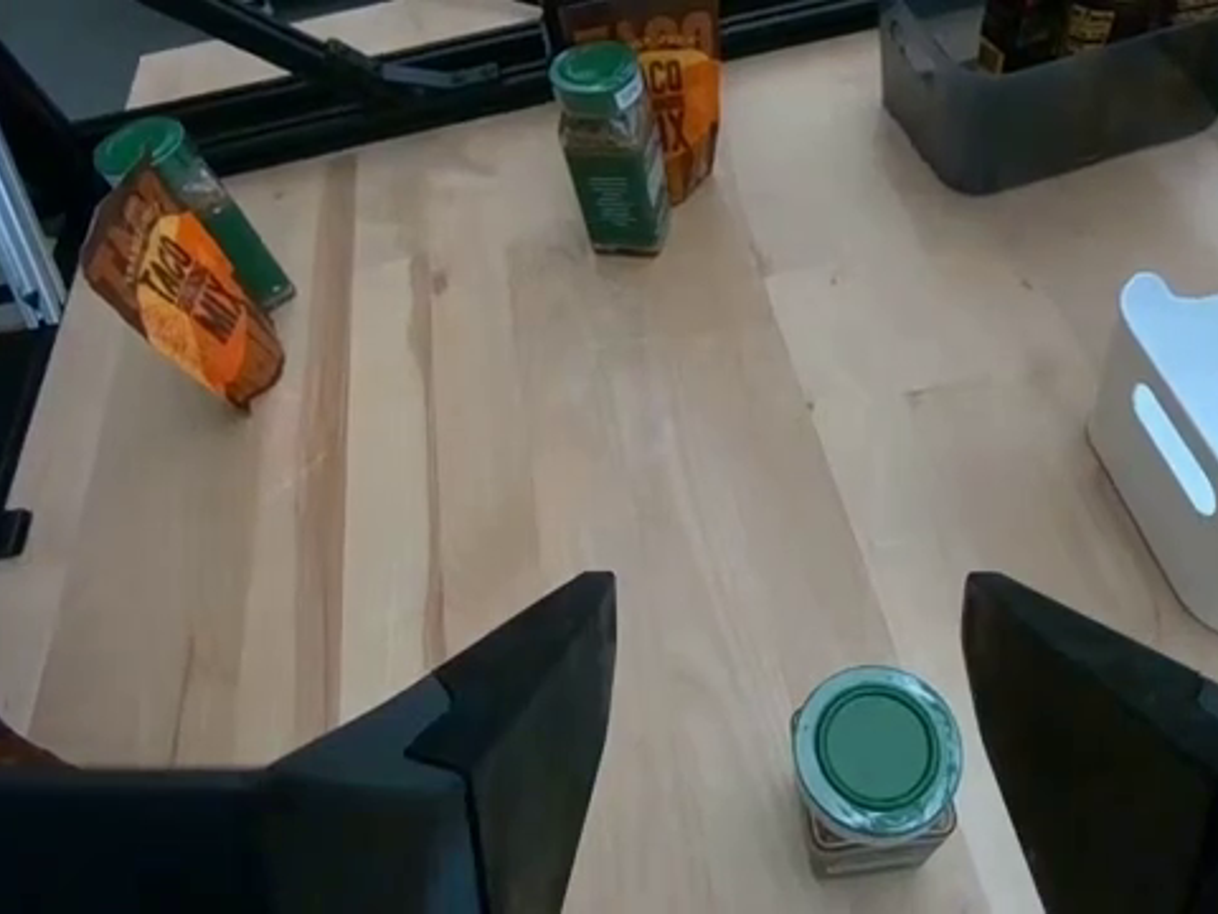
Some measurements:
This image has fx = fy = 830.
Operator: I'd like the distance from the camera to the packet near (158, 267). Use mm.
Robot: 389 millimetres
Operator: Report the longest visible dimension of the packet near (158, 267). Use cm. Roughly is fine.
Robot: 12 centimetres
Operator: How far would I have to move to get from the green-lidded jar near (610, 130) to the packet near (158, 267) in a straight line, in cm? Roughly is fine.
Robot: 23 centimetres
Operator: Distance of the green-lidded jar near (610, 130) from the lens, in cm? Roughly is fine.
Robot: 41 centimetres
